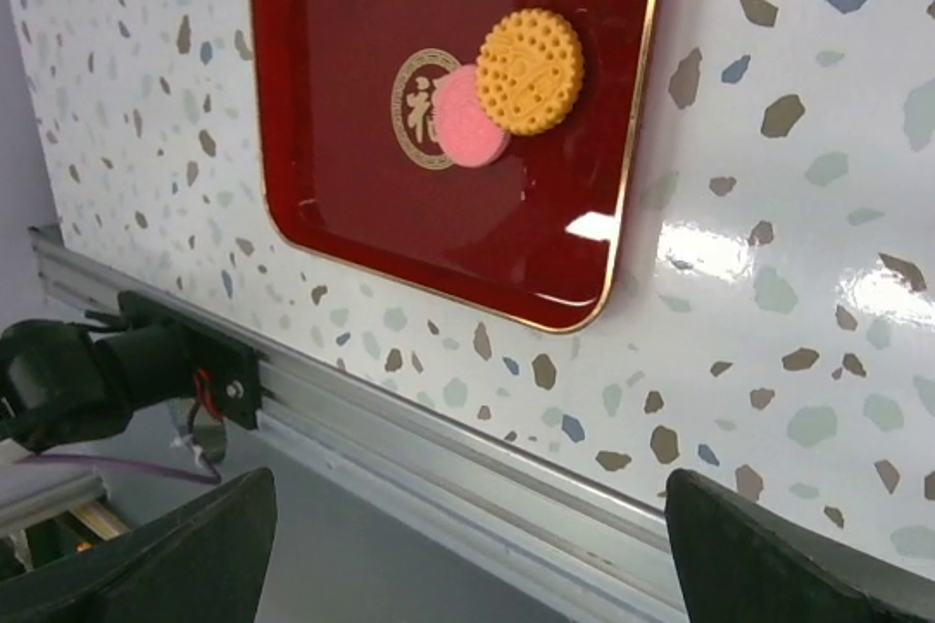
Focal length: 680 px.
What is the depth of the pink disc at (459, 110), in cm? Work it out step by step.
True size ≈ 4.6 cm
Edge pixels: (443, 76), (486, 164)
Size in pixels = √((486 − 443)² + (164 − 76)²) = 98 px
Depth = focal length × true size ÷ size in pixels = 680 × 4.6 ÷ 98 = 31.9 cm
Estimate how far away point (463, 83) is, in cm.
30.9
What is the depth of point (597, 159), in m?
0.288
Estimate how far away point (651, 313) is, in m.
0.298
